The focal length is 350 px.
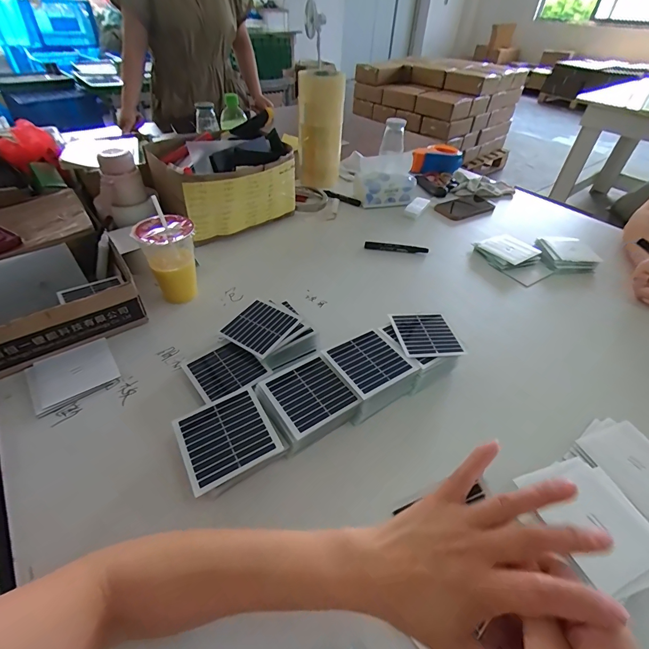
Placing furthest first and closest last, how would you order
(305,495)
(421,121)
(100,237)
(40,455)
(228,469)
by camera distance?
(421,121) > (100,237) > (305,495) > (40,455) > (228,469)

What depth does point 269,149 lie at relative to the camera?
76.8 cm

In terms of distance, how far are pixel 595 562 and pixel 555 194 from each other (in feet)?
8.235

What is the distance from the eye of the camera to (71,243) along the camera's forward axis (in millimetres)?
585

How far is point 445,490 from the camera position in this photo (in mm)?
275

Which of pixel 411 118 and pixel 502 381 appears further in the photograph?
pixel 411 118

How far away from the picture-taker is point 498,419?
1.976 ft

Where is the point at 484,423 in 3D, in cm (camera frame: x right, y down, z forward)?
(27.3, 16.9, 60.6)

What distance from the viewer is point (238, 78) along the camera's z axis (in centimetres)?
137.5

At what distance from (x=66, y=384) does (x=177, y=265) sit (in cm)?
22.5

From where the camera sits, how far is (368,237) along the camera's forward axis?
0.764 meters

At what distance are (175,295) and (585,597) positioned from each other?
606 millimetres

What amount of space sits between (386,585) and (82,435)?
0.382m

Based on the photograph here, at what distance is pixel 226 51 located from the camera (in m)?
1.275

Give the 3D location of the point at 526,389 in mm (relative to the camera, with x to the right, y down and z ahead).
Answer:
(342, 110, 599)

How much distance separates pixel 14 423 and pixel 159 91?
4.197ft

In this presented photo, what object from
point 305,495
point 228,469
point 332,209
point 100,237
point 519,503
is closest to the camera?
point 519,503

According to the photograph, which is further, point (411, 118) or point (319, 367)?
point (411, 118)

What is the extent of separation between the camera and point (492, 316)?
65.1 cm

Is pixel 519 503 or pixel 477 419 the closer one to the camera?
pixel 519 503

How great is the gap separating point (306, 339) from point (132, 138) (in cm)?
74.0

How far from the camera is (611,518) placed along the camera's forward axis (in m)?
0.338

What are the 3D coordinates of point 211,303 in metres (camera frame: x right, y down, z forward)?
(-0.191, -0.035, 0.596)
